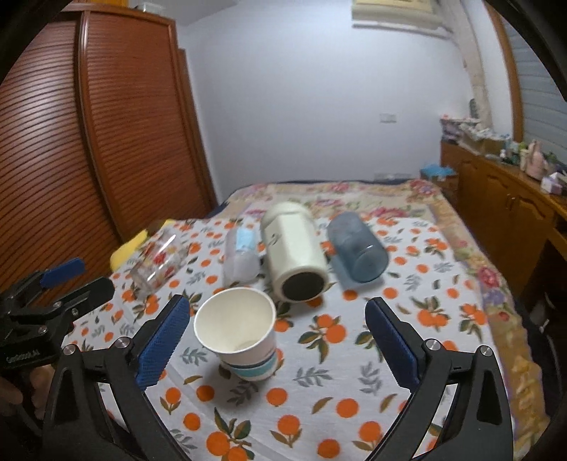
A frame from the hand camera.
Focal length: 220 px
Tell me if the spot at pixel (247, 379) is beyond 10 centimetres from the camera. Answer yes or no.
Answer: yes
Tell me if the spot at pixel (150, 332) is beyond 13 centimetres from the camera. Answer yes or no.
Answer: no
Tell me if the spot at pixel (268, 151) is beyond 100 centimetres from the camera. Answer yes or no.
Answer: yes
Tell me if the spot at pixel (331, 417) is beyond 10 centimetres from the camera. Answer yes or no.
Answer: yes
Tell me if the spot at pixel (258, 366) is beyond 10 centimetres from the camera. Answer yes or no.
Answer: yes
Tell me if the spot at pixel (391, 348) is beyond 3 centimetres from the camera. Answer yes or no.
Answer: yes
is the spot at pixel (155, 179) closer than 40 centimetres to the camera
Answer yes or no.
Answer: no
